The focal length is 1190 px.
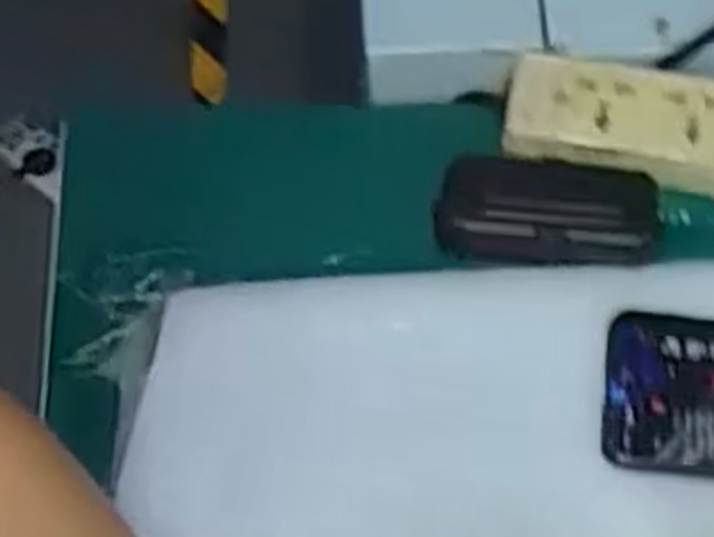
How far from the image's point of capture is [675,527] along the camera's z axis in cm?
51.2

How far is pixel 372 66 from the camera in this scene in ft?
2.018

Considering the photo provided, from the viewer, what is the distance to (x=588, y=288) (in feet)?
1.825

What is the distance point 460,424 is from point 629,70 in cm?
20.4

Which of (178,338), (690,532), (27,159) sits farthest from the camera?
(27,159)

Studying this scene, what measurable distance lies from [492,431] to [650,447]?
0.233 feet

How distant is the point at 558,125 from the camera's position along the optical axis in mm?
594

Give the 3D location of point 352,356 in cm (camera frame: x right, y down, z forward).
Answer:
(-0.2, 4.1, 55.6)

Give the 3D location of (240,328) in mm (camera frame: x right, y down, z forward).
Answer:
(-55, 28, 564)

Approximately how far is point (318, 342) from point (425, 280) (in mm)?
59

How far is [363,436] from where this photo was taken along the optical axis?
1.786ft

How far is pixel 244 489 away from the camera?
540 mm

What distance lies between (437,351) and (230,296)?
4.04 inches

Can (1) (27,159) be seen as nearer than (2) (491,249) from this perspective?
No

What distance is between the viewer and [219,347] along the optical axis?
561 millimetres

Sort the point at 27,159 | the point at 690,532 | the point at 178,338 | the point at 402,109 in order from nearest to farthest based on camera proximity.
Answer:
the point at 690,532 < the point at 178,338 < the point at 402,109 < the point at 27,159

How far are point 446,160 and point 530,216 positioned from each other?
5.7 centimetres

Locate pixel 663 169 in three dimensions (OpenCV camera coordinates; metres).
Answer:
(0.152, -0.049, 0.581)

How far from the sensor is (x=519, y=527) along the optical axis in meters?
0.523

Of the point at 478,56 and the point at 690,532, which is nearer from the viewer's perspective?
the point at 690,532

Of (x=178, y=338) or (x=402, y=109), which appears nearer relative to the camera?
(x=178, y=338)

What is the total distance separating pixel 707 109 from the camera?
0.592 meters

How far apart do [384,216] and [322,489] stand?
142 mm
